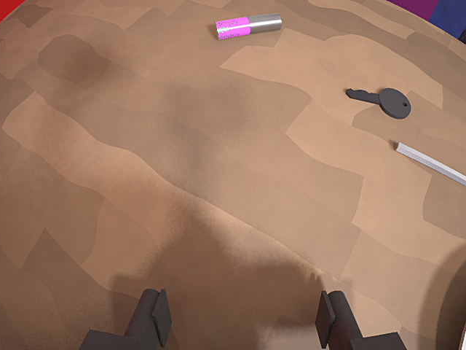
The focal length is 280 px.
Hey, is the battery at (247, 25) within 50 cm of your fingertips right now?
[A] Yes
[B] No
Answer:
A
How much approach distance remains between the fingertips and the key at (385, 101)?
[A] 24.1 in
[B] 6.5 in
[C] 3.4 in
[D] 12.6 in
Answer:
C
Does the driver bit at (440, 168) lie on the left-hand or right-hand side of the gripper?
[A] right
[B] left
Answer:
A
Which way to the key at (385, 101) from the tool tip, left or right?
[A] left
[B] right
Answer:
B
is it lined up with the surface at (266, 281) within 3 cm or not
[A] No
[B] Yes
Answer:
B
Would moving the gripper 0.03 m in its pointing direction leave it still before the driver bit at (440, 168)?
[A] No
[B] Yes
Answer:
B
